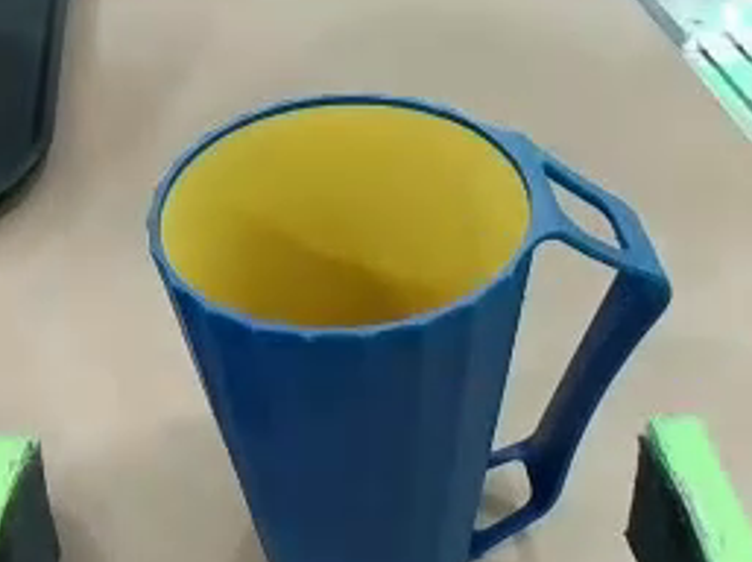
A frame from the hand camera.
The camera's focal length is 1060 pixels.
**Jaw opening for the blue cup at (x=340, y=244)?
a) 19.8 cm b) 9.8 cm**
b

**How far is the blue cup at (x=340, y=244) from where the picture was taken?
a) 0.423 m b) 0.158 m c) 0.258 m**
c

